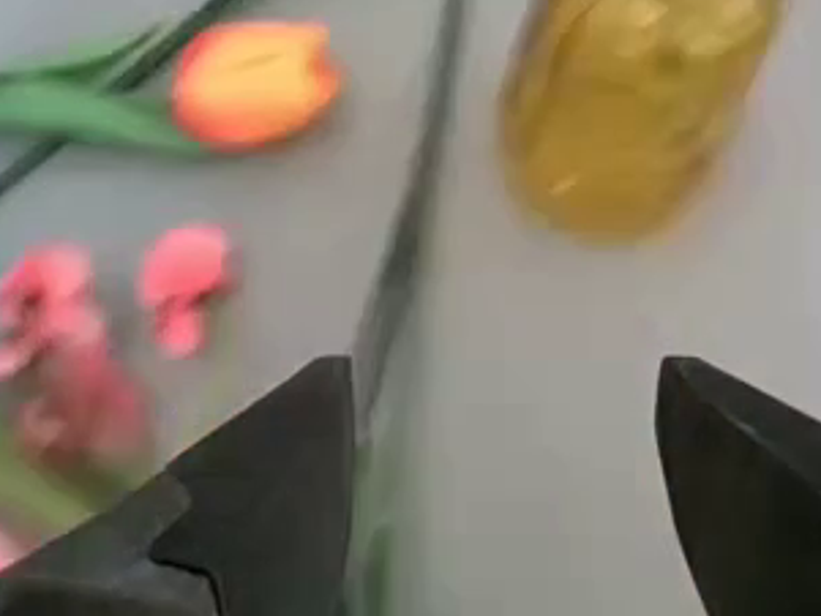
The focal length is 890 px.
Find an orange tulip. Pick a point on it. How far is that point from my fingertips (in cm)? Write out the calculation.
Where the fingertips would meet: at (508, 403), depth ≈ 11.0 cm
Orange tulip: at (252, 83), depth ≈ 25.2 cm
Forward = object depth - fingertip depth = 25.2 - 11.0 = 14.2 cm
Right of the fingertips ≈ -6.0 cm
Down from the fingertips ≈ -6.6 cm
Total distance = √(forward² + right² + down²) = √(14.2² + (-6.0)² + (-6.6)²) = 16.8 cm
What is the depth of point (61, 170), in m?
0.27
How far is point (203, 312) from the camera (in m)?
0.25
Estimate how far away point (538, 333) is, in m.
0.26
